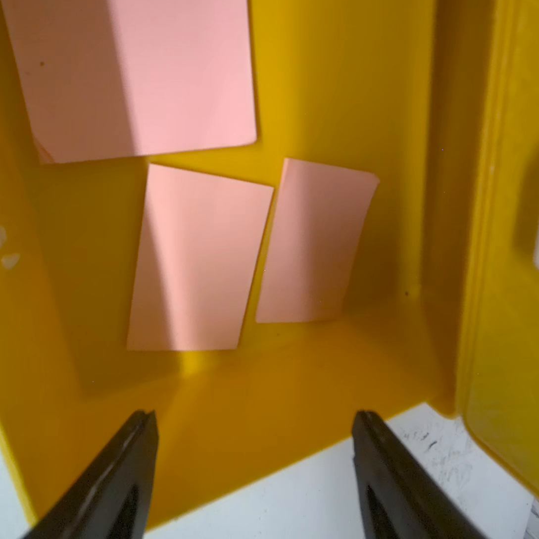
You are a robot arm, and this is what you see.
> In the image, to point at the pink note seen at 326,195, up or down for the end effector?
up
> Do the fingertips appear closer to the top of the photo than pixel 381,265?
no
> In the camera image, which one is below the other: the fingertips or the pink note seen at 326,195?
the fingertips
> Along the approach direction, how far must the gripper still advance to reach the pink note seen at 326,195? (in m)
0.097
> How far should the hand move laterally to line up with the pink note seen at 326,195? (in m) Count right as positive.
0.038
